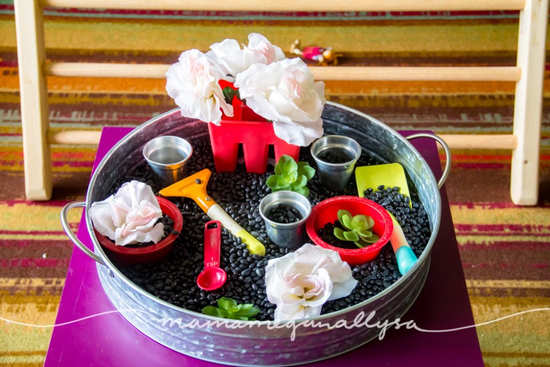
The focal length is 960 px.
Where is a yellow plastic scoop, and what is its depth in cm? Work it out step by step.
Position in the image: (389, 180)
Opposite edges: (376, 165), (409, 268)
Apparent span = √((409 - 376)² + (268 - 165)²) = 108 px
Real span ≈ 13.2 cm
Depth = focal length × real span / apparent span = 960 × 13.2 / 108 = 117.3 cm
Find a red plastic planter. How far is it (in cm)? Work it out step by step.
Position in the image: (248, 138)
Opposite edges: (209, 129), (298, 155)
Apparent span = √((298 - 209)² + (155 - 129)²) = 93 px
Real span ≈ 11.2 cm
Depth = focal length × real span / apparent span = 960 × 11.2 / 93 = 115.6 cm
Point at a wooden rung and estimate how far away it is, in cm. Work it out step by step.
Position in the image: (318, 72)
Opposite edges: (47, 69), (519, 76)
Apparent span = √((519 - 47)² + (76 - 69)²) = 472 px
Real span ≈ 72.5 cm
Depth = focal length × real span / apparent span = 960 × 72.5 / 472 = 147.5 cm
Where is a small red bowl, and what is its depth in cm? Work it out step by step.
Position in the image: (146, 250)
Opposite edges: (112, 260), (182, 220)
Apparent span = √((182 - 112)² + (260 - 220)²) = 81 px
Real span ≈ 8.9 cm
Depth = focal length × real span / apparent span = 960 × 8.9 / 81 = 105.5 cm
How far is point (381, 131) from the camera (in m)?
1.172
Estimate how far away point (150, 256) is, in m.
1.058
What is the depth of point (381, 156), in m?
1.206
